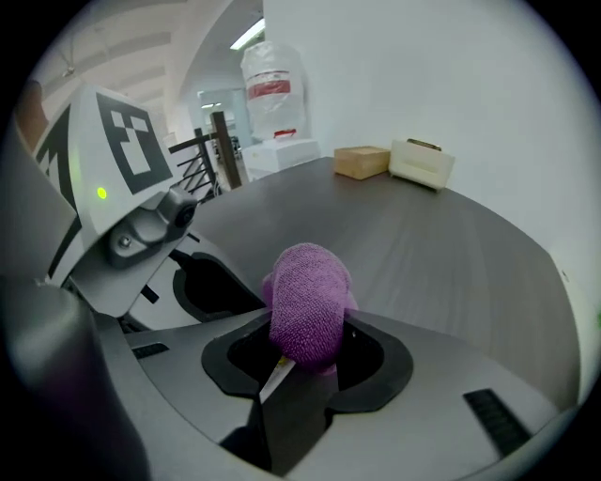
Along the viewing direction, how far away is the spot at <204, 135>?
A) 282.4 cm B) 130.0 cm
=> B) 130.0 cm
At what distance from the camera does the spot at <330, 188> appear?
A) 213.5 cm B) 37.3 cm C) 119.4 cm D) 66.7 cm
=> B) 37.3 cm
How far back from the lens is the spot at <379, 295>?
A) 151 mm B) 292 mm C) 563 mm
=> A) 151 mm
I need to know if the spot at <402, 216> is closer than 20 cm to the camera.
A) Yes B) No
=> B) No
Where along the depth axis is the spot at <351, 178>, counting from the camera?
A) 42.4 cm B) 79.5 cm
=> A) 42.4 cm
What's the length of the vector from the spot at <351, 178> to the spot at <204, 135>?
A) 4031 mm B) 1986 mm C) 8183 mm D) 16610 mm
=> B) 1986 mm
